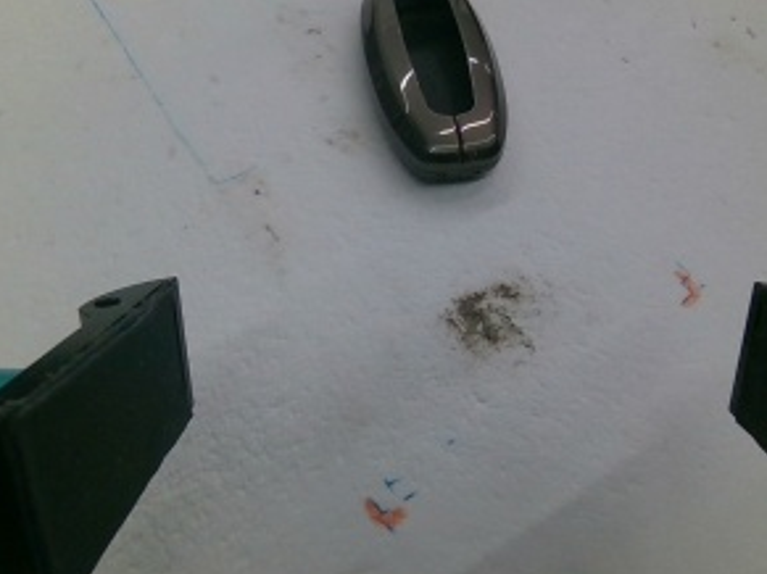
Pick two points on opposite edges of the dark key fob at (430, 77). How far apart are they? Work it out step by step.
Real size: about 3.8 cm
Endpoints: (377, 95), (492, 57)
Apparent size = sqrt((492 - 377)^2 + (95 - 57)^2) = 121 px
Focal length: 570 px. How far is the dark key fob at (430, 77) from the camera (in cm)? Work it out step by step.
Depth = focal length * real size / apparent size = 570 * 3.8 / 121 = 17.9 cm
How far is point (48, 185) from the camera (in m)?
0.169
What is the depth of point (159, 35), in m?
0.206
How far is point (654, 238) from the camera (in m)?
0.164
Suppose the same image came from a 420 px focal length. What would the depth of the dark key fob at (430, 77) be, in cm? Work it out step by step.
Depth = focal length * real size / apparent size = 420 * 3.8 / 121 = 13.2 cm
